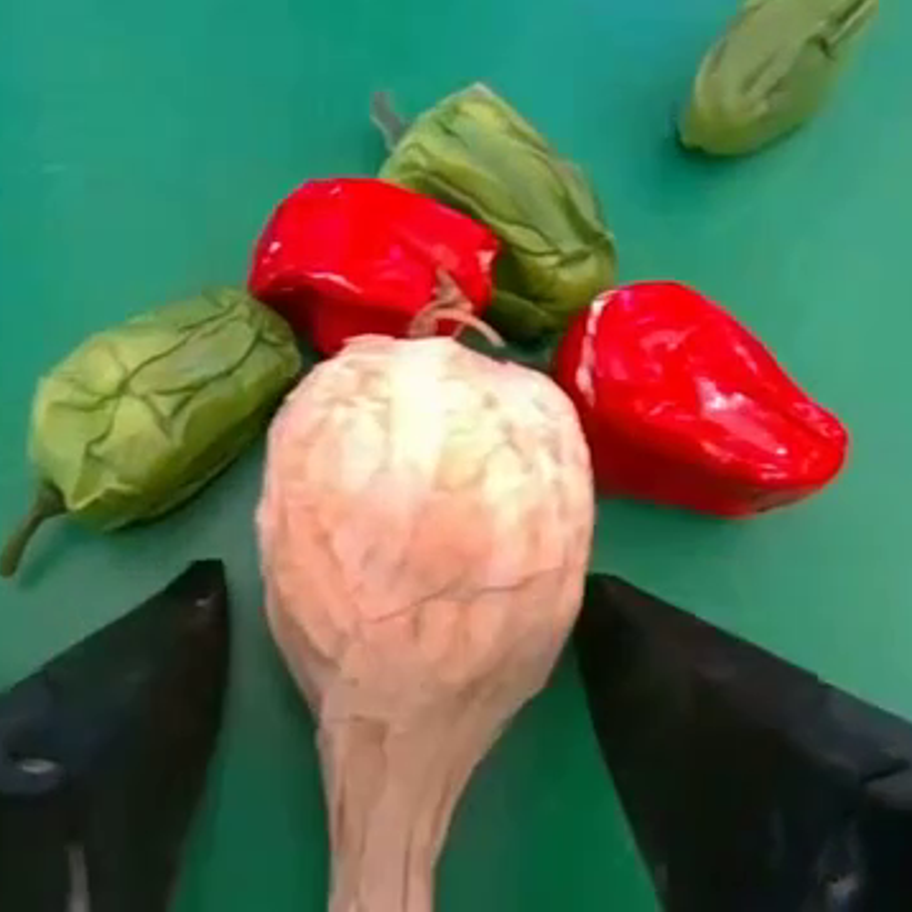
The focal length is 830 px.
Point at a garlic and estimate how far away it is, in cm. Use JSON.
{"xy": [426, 490], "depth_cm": 8.5}
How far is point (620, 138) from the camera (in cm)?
15.1
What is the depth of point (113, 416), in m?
0.10
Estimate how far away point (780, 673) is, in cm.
7.4
